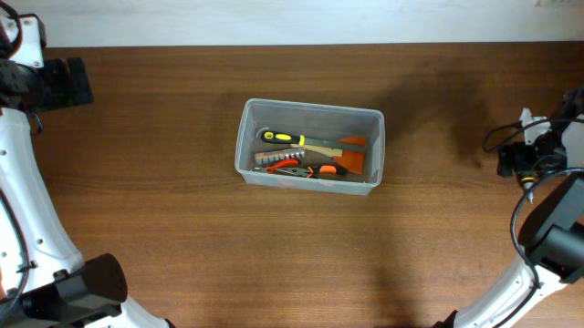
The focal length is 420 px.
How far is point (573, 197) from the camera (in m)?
0.516
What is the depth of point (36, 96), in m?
0.529
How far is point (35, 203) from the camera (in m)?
0.414
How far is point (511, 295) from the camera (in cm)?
59.7
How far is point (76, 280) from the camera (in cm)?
40.9
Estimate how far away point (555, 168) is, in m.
0.824
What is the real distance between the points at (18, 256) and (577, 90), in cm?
89.9
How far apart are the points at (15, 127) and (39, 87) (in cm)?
14.1
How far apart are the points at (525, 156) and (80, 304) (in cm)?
81.5
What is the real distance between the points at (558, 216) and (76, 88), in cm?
67.7
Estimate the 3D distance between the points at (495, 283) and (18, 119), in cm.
66.9
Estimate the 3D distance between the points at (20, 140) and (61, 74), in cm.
18.8
